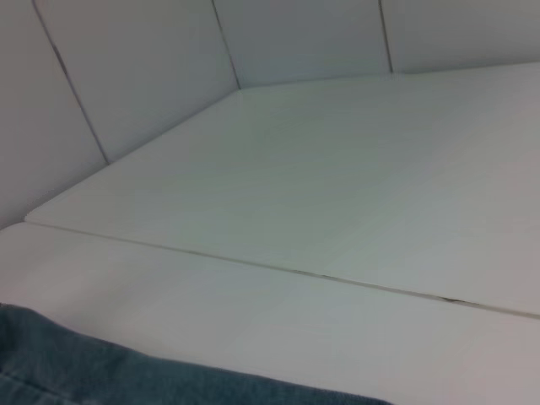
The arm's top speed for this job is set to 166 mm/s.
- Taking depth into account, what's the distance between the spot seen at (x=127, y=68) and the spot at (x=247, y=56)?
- 26.0 centimetres.
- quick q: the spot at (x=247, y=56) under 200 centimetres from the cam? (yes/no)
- Yes.
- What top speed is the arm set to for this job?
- 166 mm/s
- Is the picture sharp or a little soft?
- The picture is a little soft, with low fine detail.
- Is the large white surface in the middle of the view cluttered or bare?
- The large white surface is bare.
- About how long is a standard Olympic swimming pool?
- An Olympic swimming pool is 50 metres long.
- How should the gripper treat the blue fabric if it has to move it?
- Pinch it gently and lift slowly
